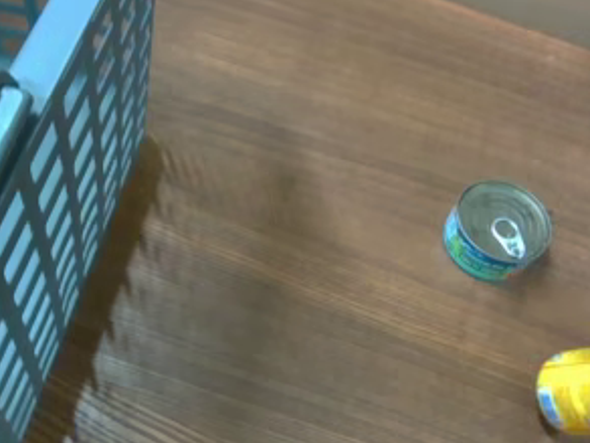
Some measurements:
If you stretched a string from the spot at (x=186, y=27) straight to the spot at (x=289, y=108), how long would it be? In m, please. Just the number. 0.132
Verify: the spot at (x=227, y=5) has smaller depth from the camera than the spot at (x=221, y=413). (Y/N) N
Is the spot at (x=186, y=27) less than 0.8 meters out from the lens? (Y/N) Y
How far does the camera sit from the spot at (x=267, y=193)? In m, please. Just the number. 0.532
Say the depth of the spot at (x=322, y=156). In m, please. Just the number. 0.559
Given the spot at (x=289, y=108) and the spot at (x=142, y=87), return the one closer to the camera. spot at (x=142, y=87)
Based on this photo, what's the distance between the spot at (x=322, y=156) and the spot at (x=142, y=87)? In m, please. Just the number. 0.174
